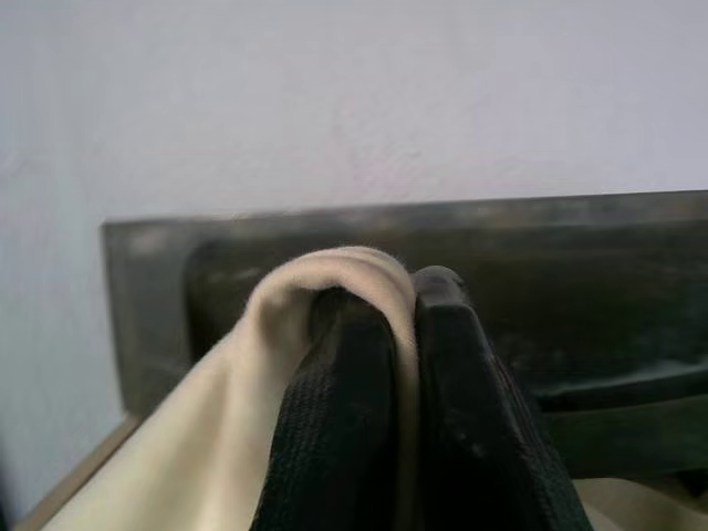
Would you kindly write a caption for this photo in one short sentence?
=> A black gripper holds a fold of cream cloth in front of a dark panel and a pale wall.
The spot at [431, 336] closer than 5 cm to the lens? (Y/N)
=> N
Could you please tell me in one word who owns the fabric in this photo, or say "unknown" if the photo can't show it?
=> Unknown
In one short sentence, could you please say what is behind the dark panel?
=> A pale, plain wall is behind the dark panel.
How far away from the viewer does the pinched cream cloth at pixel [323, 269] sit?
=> 7.7 cm
